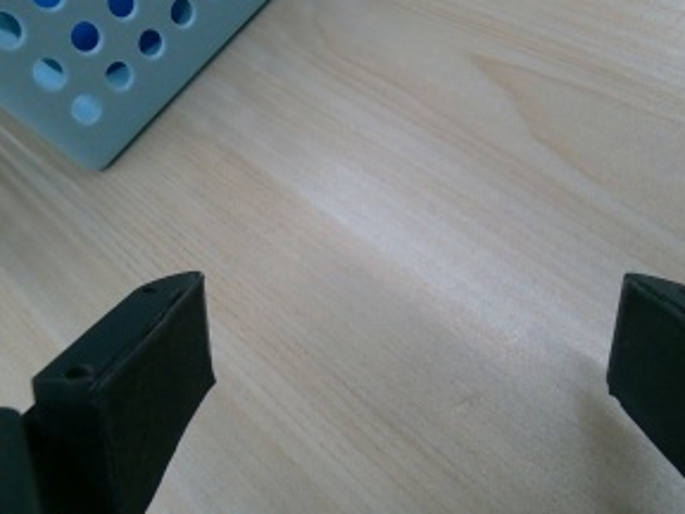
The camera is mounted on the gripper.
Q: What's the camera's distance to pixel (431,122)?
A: Approximately 157 millimeters.
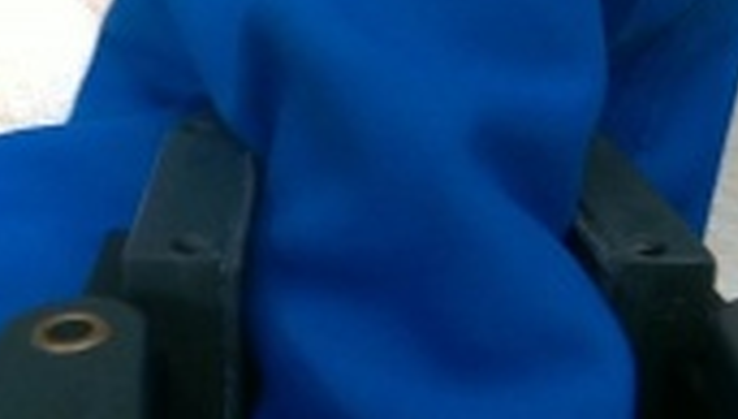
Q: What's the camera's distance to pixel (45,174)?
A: Approximately 100 millimeters.
